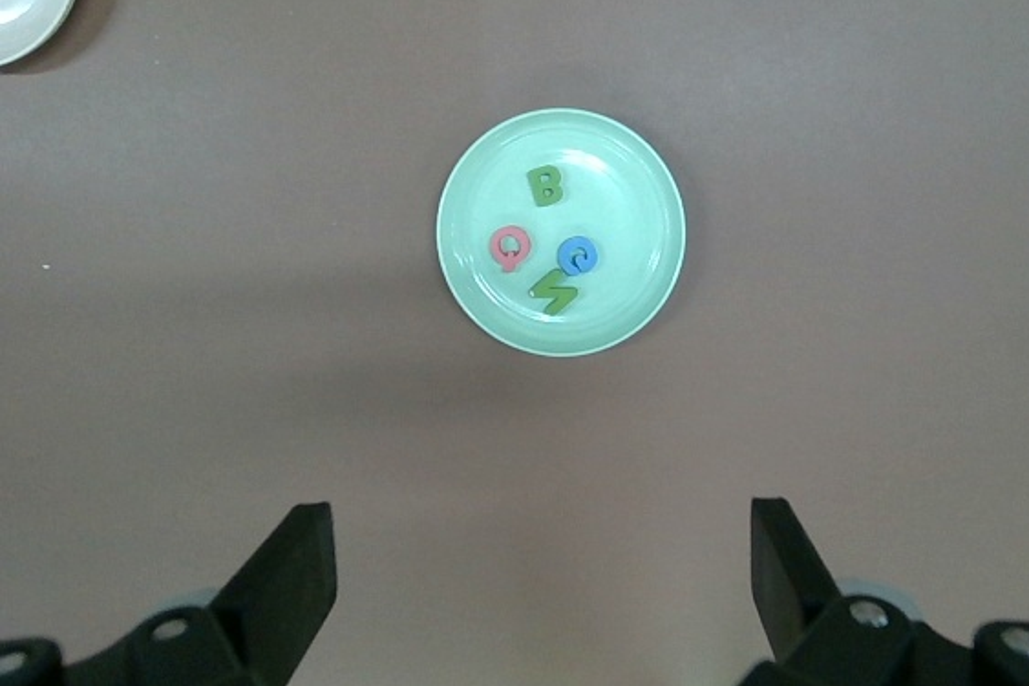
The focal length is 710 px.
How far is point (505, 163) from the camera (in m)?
0.577
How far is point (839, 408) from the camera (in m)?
0.604
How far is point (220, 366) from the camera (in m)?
0.611
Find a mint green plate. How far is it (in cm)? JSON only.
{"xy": [562, 224], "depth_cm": 58.5}
